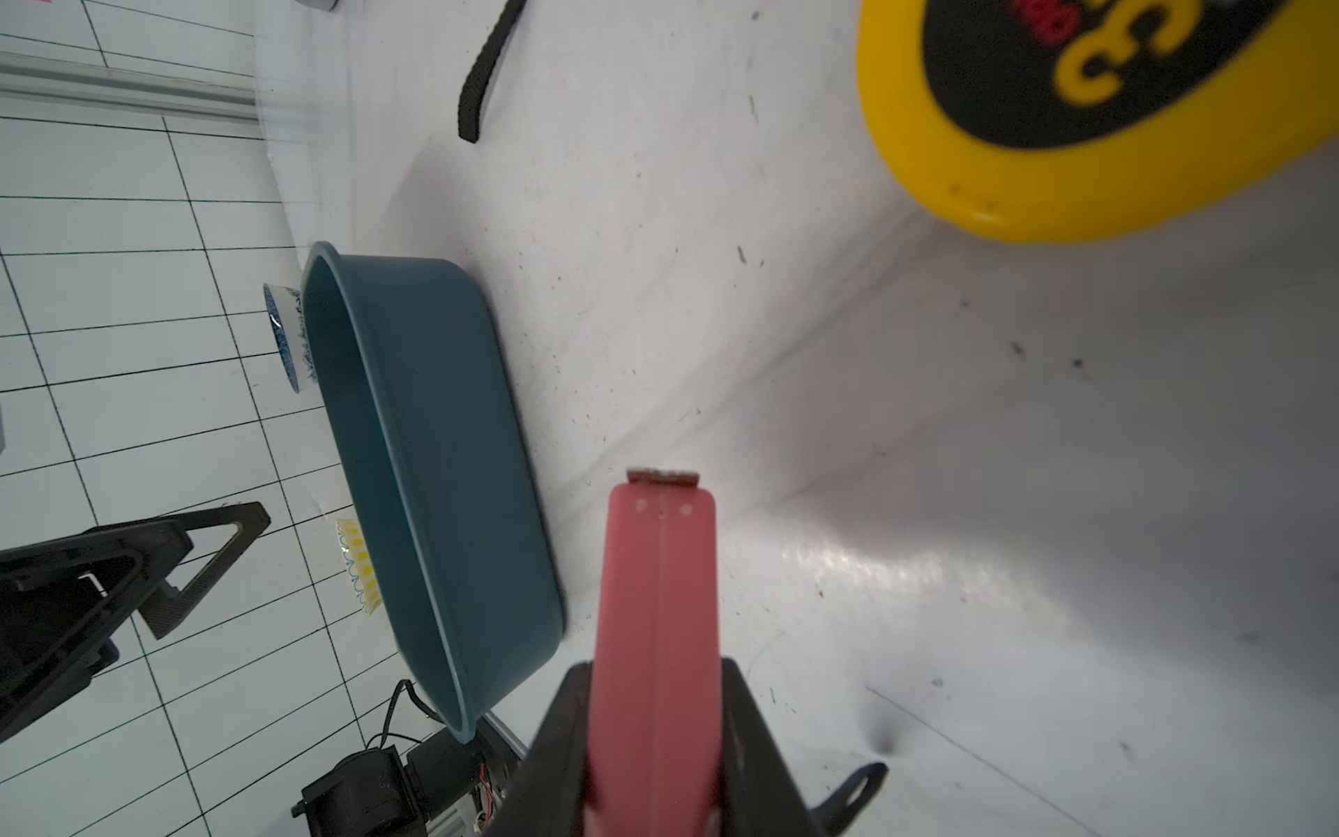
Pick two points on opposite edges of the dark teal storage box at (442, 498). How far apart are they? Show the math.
Physical size: about 20.4 cm
Opposite edges: (381, 257), (495, 702)
Size in the image = sqrt((495 - 381)^2 + (702 - 257)^2) = 459 px
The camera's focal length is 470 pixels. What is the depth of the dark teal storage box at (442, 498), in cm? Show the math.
Distance from the camera = focal length * physical size / size in the image = 470 * 20.4 / 459 = 20.9 cm
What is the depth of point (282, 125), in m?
0.535
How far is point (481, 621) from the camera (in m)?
0.221
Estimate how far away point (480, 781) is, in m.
0.470
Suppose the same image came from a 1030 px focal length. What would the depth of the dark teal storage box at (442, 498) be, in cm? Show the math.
Distance from the camera = focal length * physical size / size in the image = 1030 * 20.4 / 459 = 45.8 cm
